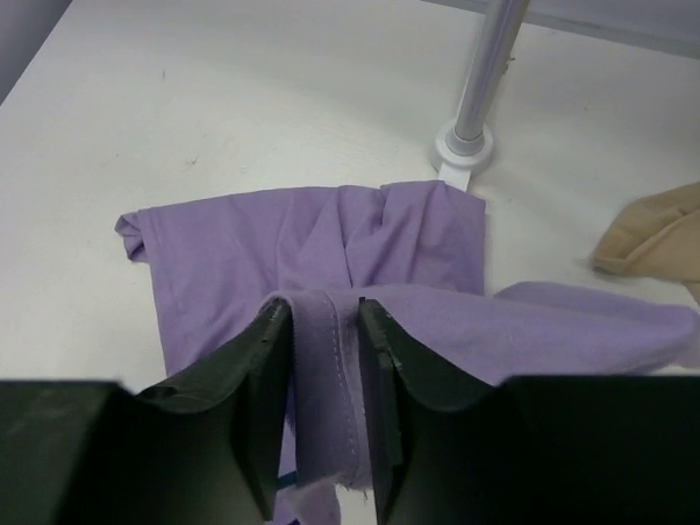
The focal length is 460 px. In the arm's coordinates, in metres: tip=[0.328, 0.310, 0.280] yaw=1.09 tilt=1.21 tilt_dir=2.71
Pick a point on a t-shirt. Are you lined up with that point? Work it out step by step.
T-shirt: at (328, 362)
Where the gripper would land if it went straight down: (371, 374)
Gap right in the image ≈ 0.003 m
Gap up in the image ≈ -0.019 m (as if seen from straight overhead; perspective puts the point's pixel above the landing spot)
Image right, in the arm's axes = (cos(yaw), sin(yaw)) = (cos(1.09), sin(1.09)) = (0.462, 0.887)
Image up, in the arm's axes = (-sin(yaw), cos(yaw)) = (-0.887, 0.462)
Move = gap right * image right + gap up * image up = 0.003 * (0.462, 0.887) + (-0.019) * (-0.887, 0.462) = (0.018, -0.006) m
Target = tip + move = (0.328, 0.310) + (0.018, -0.006) = (0.346, 0.304) m
Distance to move = sqrt(0.018^2 + (-0.006)^2) = 0.019 m
Lined up (within 0.02 m)? 0.019 < 0.02, so yes
